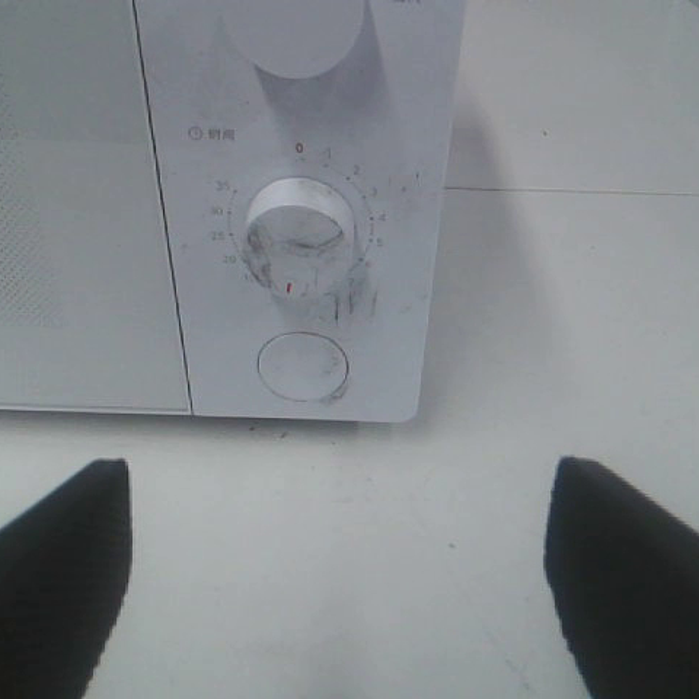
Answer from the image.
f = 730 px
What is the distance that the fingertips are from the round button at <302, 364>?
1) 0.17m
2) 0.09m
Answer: 1)
